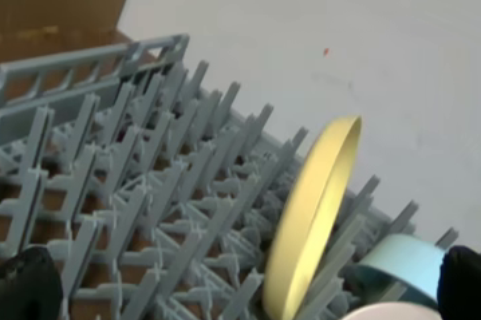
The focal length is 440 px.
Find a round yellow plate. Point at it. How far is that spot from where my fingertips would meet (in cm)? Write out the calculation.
Where the fingertips would meet: at (239, 273), depth ≈ 9.5 cm
Round yellow plate: at (315, 197), depth ≈ 28.8 cm
Ahead = object depth − fingertip depth = 28.8 − 9.5 = 19.3 cm
Right of the fingertips ≈ 4.9 cm
Down from the fingertips ≈ 1.8 cm
Distance = √(ahead² + right² + down²) = √(19.3² + 4.9² + 1.8²) = 20.0 cm
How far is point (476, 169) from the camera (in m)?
0.570
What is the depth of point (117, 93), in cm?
51.7
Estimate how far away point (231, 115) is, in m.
0.633
